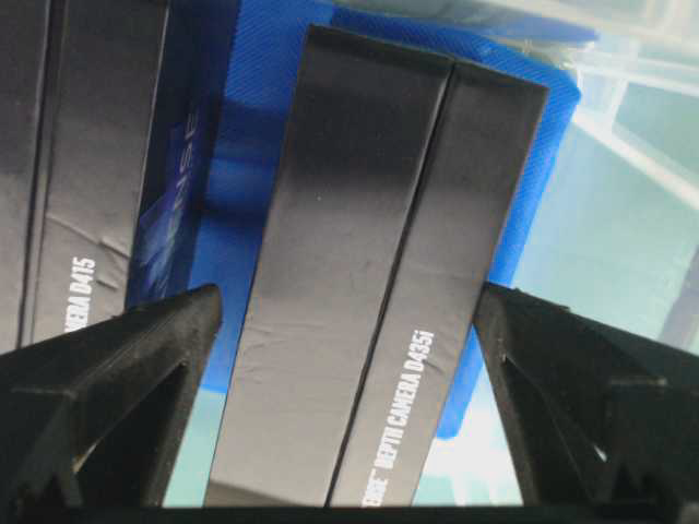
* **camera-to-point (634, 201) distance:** 183 millimeters
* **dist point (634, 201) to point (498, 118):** 56 millimeters
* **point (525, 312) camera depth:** 126 millimeters
